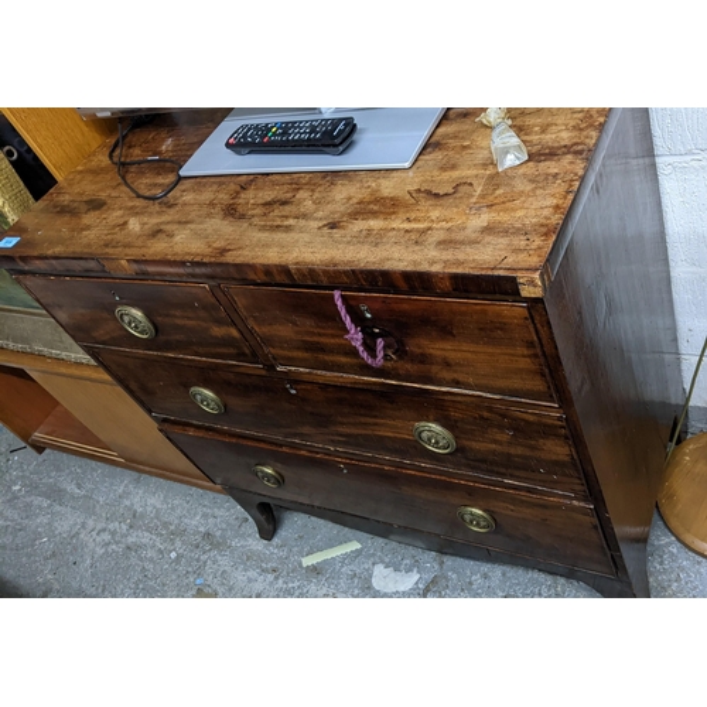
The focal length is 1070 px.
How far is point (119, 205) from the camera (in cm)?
186.0
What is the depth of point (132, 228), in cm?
178.4
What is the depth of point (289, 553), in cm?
260.8
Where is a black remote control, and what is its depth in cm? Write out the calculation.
Position in the image: (294, 136)
Edge pixels: (226, 140), (355, 130)
Size in pixels = √((355 - 226)² + (140 - 130)²) = 129 px
Actual size ≈ 21.0 cm
Distance from the camera = focal length · actual size / size in pixels = 1070 · 21.0 / 129 = 174.2 cm
